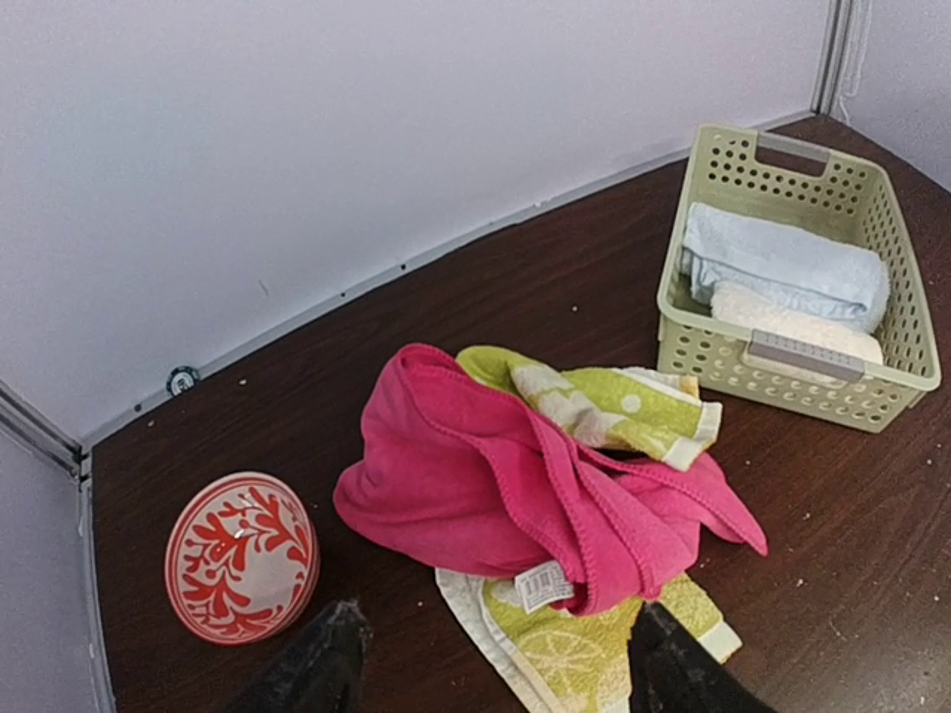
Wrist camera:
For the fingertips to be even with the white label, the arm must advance 11.9 centimeters.
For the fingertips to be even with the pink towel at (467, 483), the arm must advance 15.7 centimeters.
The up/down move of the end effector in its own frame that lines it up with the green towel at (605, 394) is 7.3 centimeters down.
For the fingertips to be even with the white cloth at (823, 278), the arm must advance 26.8 centimeters.
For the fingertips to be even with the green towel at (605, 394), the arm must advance 25.2 centimeters.
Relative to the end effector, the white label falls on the right.
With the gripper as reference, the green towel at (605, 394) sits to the right.
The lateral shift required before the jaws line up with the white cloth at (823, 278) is 26.0 centimeters right.
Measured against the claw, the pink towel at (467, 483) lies left.
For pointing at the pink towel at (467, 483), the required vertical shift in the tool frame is down.
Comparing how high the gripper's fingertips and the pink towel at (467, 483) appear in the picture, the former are lower.
